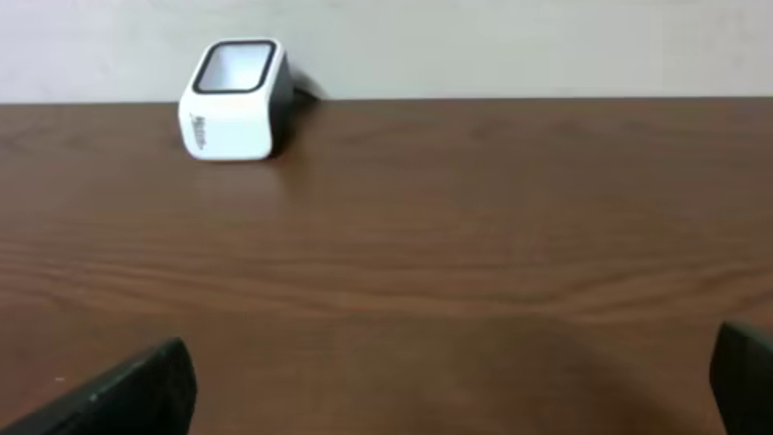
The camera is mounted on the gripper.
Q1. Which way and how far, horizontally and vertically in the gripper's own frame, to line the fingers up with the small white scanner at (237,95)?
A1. left by 7.4 in, then down by 1.7 in

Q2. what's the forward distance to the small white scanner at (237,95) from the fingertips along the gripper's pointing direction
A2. about 15.0 in

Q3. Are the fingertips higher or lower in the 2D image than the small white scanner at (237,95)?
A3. lower

